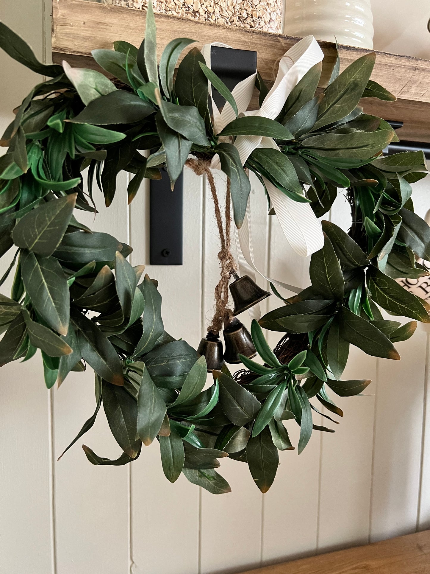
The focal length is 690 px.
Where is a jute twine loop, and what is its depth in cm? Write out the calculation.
Pixel: (225, 247)
Opposite edges: (206, 161), (221, 328)
Apparent size = √((221 − 206)² + (328 − 161)²) = 168 px
Real size ≈ 16.2 cm
Depth = focal length × real size ÷ apparent size = 690 × 16.2 ÷ 168 = 66.5 cm
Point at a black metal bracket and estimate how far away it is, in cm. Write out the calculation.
Pixel: (162, 189)
Opposite edges: (149, 263), (235, 49)
Apparent size = √((235 − 149)² + (263 − 49)²) = 231 px
Real size ≈ 27.4 cm
Depth = focal length × real size ÷ apparent size = 690 × 27.4 ÷ 231 = 81.8 cm
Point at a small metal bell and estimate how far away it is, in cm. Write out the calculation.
Pixel: (246, 293)
Opposite edges: (242, 276), (249, 308)
Apparent size = √((249 − 242)² + (308 − 276)²) = 33 px
Real size ≈ 3.2 cm
Depth = focal length × real size ÷ apparent size = 690 × 3.2 ÷ 33 = 66.9 cm
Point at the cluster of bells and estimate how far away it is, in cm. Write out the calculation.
Pixel: (234, 328)
Opposite edges: (215, 369), (253, 281)
Apparent size = √((253 − 215)² + (369 − 281)²) = 96 px
Real size ≈ 9.5 cm
Depth = focal length × real size ÷ apparent size = 690 × 9.5 ÷ 96 = 68.3 cm
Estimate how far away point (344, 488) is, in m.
0.972
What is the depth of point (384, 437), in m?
0.983
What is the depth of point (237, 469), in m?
0.898
